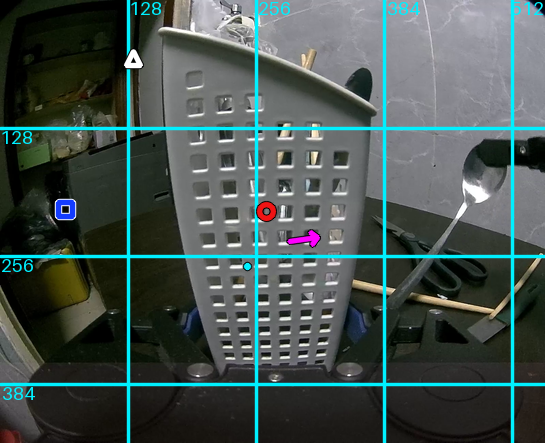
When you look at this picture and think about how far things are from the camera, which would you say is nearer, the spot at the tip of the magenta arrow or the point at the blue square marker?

The spot at the tip of the magenta arrow is nearer the lens.

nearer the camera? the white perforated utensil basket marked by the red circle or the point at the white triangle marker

The white perforated utensil basket marked by the red circle, by the look of it.

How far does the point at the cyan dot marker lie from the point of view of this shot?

Somewhere near 7.9 cm.

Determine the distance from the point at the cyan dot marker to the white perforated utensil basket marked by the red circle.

About 1.9 cm.

